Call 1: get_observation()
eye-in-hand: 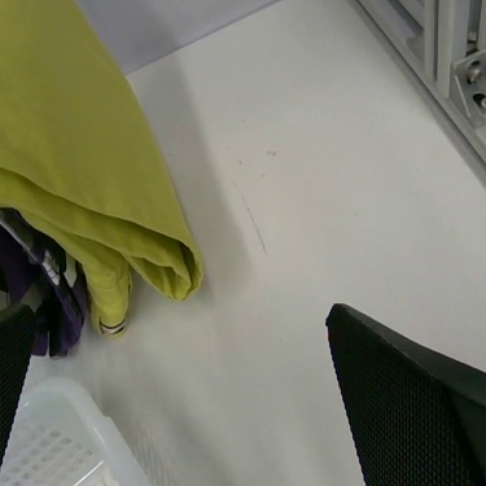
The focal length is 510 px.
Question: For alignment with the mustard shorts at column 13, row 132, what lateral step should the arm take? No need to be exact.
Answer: I'd say 9 cm to the left.

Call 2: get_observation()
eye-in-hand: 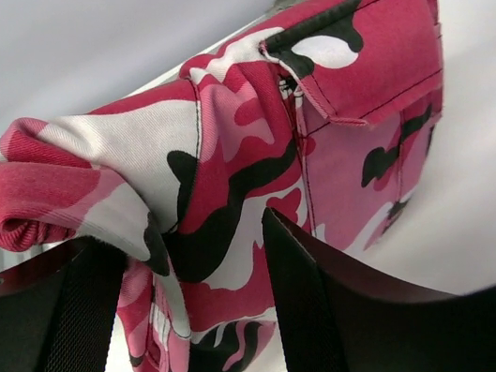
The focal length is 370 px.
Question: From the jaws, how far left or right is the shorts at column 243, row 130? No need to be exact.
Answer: 2 cm to the right to line up with the shorts at column 243, row 130.

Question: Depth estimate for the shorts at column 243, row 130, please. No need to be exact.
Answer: Roughly 15 cm.

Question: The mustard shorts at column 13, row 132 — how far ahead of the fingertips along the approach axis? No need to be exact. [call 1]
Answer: The mustard shorts at column 13, row 132 is 13 cm ahead.

